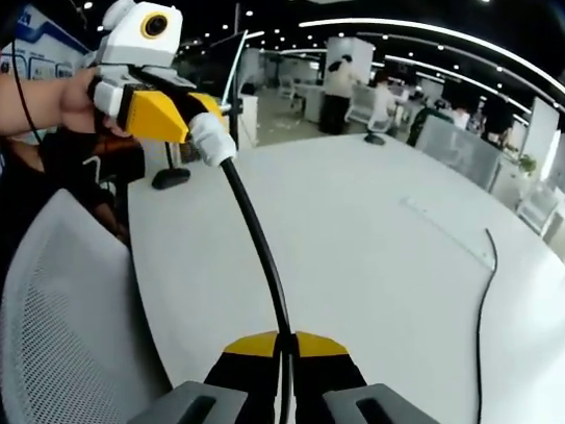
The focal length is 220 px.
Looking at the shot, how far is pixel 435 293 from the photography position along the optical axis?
27.7 centimetres

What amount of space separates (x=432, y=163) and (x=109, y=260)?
1.152m

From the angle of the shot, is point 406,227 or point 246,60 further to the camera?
point 246,60

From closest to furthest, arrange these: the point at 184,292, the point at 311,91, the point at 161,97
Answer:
the point at 161,97 → the point at 184,292 → the point at 311,91

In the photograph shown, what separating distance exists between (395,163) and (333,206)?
1.474 feet

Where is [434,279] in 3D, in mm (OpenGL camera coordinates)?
(262, -111, -300)

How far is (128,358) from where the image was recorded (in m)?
0.169

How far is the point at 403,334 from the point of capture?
22.4 centimetres

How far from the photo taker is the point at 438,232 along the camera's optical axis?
0.407 metres

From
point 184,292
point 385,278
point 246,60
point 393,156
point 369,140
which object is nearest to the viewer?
point 184,292

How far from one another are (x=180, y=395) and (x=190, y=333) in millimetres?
209

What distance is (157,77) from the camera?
0.144 metres

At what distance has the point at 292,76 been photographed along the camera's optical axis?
4.824 m

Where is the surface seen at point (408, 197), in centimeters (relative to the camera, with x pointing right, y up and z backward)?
(33.6, 4.3, -52.1)

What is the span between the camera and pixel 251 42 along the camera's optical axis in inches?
173.72

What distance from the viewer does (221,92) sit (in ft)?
1.845

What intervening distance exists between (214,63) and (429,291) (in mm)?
853

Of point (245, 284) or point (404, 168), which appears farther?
point (404, 168)

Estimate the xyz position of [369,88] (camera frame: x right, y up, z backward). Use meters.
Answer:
(1.162, 1.668, -2.444)

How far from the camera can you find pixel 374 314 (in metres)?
0.253

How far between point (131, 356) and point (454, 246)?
60.4 centimetres

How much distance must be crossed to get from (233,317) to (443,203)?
622mm

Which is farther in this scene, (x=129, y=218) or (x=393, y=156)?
(x=393, y=156)
